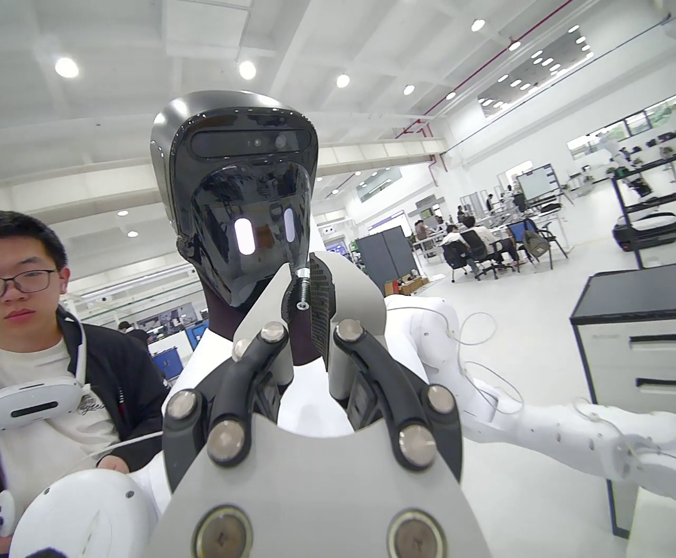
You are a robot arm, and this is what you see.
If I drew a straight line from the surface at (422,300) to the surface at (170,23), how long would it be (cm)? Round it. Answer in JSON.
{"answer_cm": 383}
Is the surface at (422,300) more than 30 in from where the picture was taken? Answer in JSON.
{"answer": false}
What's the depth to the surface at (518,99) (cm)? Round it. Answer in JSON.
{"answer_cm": 525}
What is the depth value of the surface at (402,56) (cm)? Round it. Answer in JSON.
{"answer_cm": 425}
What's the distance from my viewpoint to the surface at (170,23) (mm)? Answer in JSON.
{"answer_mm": 2512}
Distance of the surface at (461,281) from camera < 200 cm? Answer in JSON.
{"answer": false}
